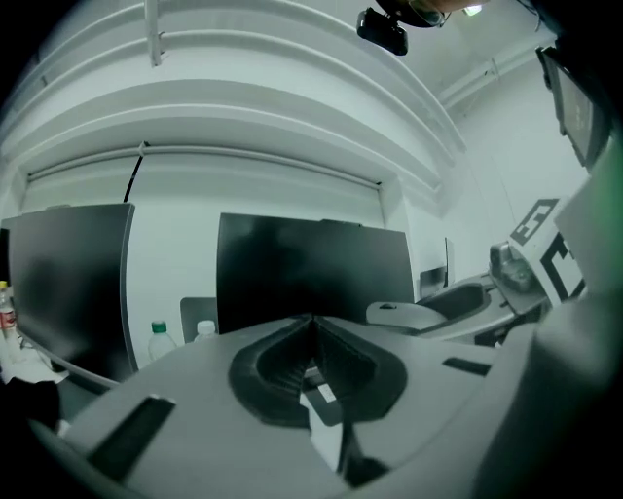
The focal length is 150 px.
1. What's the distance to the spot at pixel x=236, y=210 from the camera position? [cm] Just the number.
68.9
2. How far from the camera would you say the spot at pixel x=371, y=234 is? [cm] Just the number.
37.6
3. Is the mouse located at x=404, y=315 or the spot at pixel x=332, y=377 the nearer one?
spot at pixel x=332, y=377
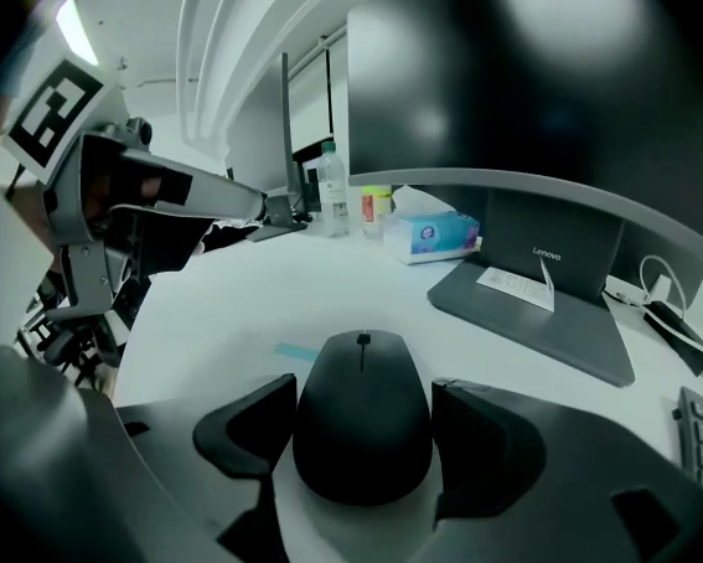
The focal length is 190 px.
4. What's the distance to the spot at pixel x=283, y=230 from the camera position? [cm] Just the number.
56.2
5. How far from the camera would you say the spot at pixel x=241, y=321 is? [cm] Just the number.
18.1
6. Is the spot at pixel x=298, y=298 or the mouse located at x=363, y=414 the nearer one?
mouse located at x=363, y=414
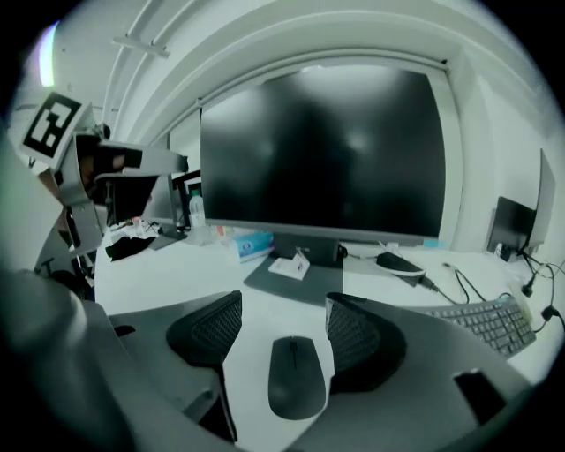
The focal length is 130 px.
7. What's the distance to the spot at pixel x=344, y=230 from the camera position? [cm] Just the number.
21.2
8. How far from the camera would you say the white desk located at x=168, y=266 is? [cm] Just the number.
34.0
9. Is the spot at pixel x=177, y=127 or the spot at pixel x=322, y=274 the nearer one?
spot at pixel x=322, y=274
